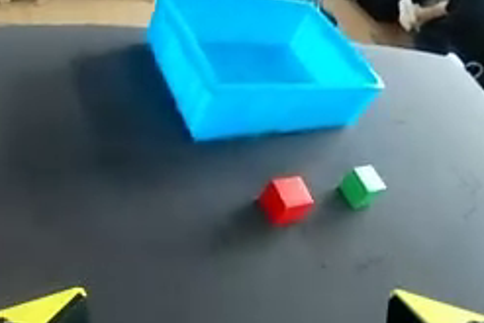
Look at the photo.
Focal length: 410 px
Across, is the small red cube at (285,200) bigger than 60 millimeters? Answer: no
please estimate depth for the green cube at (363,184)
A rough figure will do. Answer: ~386 millimeters
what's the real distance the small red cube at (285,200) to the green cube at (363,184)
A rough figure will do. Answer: ~97 millimeters
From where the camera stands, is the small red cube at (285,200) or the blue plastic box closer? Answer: the small red cube
